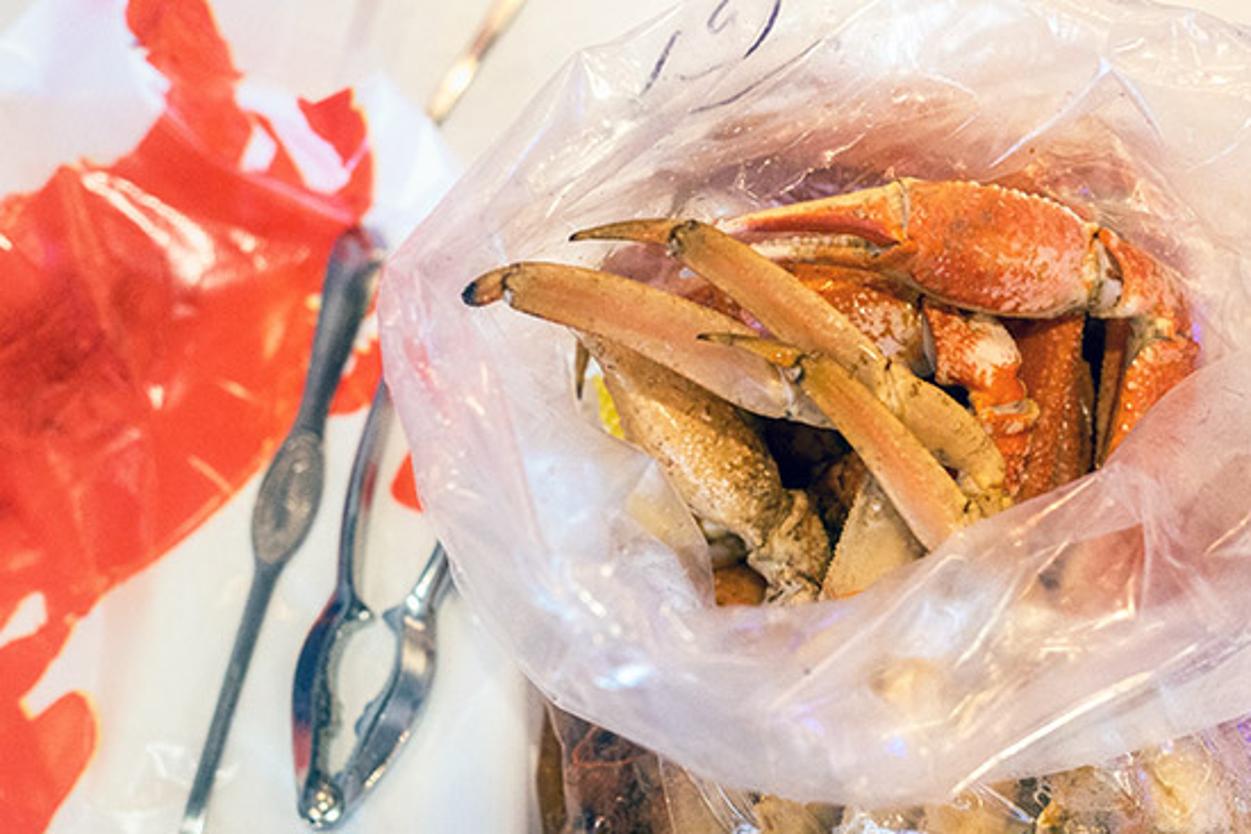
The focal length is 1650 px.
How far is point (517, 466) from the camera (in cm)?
43.1
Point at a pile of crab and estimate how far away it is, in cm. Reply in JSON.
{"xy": [867, 364], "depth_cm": 40.1}
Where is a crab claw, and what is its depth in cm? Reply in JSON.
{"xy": [999, 267], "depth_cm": 42.1}
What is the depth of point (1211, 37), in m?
0.449
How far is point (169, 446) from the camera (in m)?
0.557
